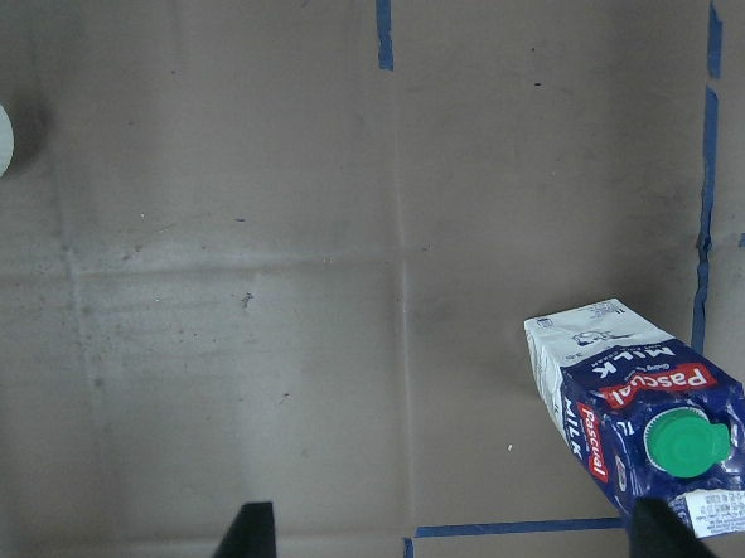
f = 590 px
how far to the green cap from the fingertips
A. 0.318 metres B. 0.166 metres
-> B. 0.166 metres
